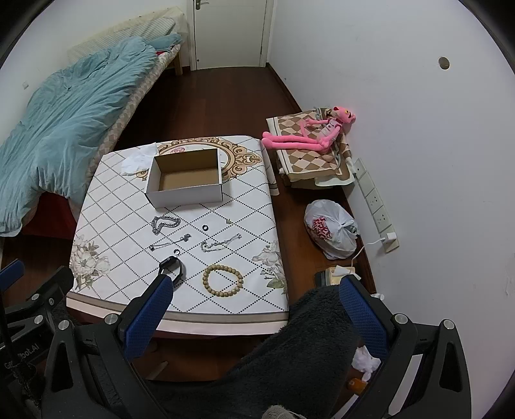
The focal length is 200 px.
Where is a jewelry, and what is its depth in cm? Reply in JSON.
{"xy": [210, 268], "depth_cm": 40.0}
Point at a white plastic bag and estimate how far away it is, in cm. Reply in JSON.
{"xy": [331, 227], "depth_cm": 77.7}
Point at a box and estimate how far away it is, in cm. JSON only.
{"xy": [185, 178], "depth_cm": 50.9}
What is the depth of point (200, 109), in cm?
141.3
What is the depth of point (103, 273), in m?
0.366
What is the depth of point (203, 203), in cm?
47.9
